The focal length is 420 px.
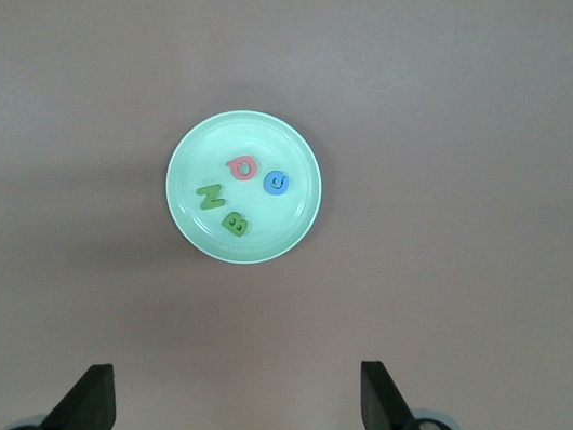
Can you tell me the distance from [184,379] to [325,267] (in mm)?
274

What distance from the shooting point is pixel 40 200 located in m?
0.548

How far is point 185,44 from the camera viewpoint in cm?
51.1

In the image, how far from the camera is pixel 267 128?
0.531 m

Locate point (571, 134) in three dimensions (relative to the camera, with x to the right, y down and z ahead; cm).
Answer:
(36.6, -10.4, 55.3)

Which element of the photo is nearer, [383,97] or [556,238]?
[383,97]

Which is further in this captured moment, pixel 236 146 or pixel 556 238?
pixel 556 238

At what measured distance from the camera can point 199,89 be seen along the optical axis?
1.720 feet

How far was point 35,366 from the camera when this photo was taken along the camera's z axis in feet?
1.985

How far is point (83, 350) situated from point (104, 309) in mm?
76

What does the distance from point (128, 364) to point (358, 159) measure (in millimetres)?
447

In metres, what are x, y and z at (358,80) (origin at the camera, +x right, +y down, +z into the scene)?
(0.090, -0.168, 0.529)

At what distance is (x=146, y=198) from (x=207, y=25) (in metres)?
0.233

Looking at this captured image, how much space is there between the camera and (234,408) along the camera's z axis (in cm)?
63.2

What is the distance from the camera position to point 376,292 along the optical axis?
1.955ft

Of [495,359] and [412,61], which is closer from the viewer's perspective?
[412,61]

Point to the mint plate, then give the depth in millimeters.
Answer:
(187, 216), 550 millimeters

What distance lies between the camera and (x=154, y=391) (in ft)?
2.038
